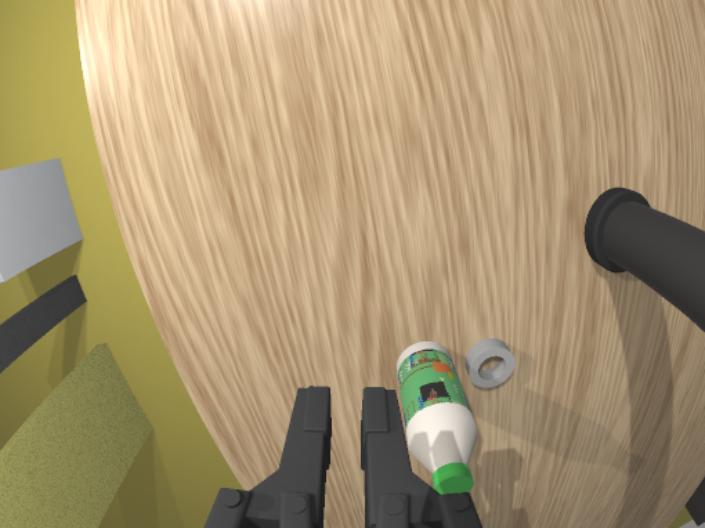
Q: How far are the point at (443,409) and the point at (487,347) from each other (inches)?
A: 4
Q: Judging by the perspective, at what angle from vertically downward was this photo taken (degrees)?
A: 20
